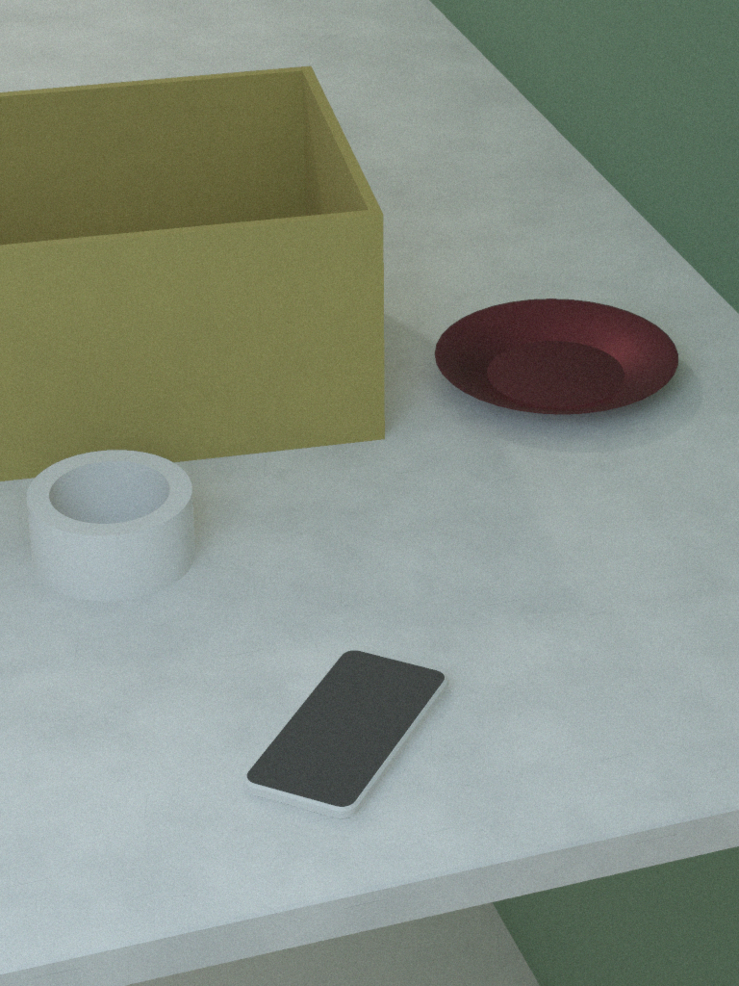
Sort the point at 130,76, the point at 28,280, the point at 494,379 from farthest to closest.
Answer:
the point at 130,76, the point at 494,379, the point at 28,280

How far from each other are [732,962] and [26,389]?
2.763 ft

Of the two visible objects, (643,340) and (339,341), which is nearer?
(339,341)

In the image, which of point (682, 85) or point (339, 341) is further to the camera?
point (682, 85)

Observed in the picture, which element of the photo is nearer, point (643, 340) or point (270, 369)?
point (270, 369)

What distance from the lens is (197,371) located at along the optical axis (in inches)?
68.63

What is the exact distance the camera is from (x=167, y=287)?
1707 millimetres

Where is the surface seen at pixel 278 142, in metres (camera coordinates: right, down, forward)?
(-0.068, -0.260, 1.946)

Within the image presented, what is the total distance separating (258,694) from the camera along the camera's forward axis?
60.85 inches

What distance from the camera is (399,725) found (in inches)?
59.23

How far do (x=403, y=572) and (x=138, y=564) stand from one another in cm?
16.8

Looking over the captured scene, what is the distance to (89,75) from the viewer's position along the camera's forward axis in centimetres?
236.0

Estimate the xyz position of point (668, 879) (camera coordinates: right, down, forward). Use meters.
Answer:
(0.262, 0.339, 2.304)

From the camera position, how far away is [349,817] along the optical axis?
56.84 inches

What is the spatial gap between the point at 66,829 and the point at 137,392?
0.39 meters

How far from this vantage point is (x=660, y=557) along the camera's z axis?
166.9cm

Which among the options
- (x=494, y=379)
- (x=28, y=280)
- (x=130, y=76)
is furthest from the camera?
(x=130, y=76)

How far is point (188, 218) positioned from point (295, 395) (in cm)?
25.5

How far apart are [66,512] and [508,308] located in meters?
0.41

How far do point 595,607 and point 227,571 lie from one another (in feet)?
0.77

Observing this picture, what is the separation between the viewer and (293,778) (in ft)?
4.80

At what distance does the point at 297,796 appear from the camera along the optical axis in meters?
1.45

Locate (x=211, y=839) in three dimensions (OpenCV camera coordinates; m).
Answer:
(-0.086, 0.189, 1.431)
